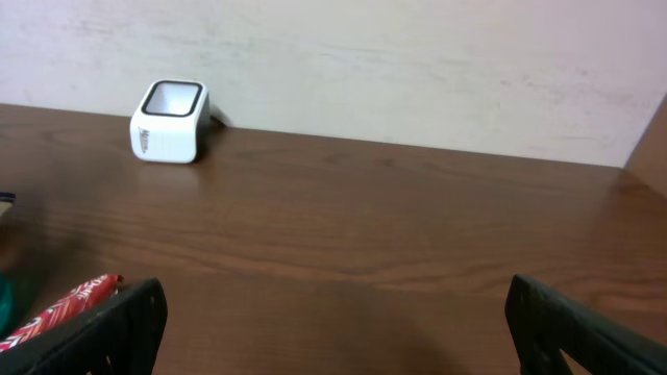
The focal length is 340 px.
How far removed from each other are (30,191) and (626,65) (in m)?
0.86

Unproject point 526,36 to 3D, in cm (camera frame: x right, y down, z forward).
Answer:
(30.2, -23.0, 51.6)

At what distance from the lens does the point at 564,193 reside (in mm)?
514

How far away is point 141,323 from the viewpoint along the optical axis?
0.267 ft

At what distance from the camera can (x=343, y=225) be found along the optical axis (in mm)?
392

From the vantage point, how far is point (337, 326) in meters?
0.28

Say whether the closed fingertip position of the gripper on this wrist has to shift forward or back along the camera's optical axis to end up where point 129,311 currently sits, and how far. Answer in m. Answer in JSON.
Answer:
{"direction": "back", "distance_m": 0.017}

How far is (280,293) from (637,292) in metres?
0.36

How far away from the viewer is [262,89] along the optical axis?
56.8 centimetres

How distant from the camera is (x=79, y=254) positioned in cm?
31.6

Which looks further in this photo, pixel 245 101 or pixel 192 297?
pixel 245 101

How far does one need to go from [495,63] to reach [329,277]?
1.451 feet

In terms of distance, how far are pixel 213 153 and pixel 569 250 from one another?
1.606ft

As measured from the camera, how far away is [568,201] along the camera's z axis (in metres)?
0.49

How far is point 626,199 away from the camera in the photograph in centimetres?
51.4

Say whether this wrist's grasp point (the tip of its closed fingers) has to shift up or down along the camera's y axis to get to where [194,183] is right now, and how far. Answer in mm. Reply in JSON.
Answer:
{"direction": "up", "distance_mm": 38}

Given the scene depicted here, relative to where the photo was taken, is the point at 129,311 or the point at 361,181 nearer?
the point at 129,311

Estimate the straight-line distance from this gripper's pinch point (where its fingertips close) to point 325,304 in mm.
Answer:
210

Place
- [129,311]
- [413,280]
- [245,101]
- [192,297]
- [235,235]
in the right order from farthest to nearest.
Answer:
[245,101] > [235,235] > [413,280] > [192,297] > [129,311]

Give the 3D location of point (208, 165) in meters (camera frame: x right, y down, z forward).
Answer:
(-0.174, -0.030, 0.483)

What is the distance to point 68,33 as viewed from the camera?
0.53 m

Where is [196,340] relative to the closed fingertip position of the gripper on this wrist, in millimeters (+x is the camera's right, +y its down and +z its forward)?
(-101, 82, 159)

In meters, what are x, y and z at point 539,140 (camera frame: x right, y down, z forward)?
(0.371, -0.082, 0.597)

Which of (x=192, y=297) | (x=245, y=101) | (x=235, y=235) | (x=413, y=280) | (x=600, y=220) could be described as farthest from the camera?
(x=245, y=101)

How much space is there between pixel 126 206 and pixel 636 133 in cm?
80.2

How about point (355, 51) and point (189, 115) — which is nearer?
point (189, 115)

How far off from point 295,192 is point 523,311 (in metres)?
0.37
